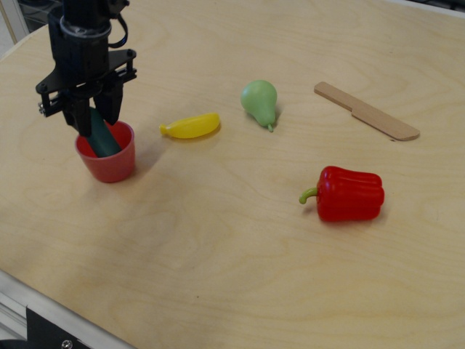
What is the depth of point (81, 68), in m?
0.374
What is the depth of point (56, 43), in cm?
38.1
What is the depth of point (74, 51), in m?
0.367
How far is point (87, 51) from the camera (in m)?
0.364
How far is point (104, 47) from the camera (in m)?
0.376
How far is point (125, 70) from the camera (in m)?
0.431
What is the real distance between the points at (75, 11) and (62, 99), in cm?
8.0
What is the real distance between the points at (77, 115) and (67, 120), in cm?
3.3
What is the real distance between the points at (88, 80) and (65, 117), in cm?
5.5
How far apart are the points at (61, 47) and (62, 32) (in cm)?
1.8
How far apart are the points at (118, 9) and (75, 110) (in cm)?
9.6
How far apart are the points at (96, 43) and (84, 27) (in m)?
0.018
